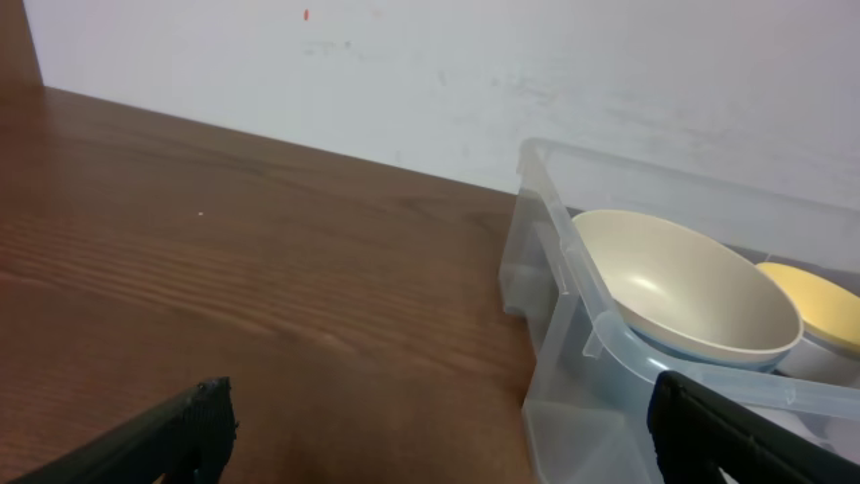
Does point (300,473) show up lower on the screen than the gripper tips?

Yes.

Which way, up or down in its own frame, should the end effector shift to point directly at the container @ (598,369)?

Shift down.

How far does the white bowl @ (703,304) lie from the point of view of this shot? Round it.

Depth: 37 centimeters.

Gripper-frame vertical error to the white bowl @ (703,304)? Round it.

It's 14 centimeters down in the gripper's frame.

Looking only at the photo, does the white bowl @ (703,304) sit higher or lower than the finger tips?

The white bowl @ (703,304) is higher in the photo.

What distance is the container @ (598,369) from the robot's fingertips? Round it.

It measures 14 centimeters.

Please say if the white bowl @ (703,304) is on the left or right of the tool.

My answer: right.

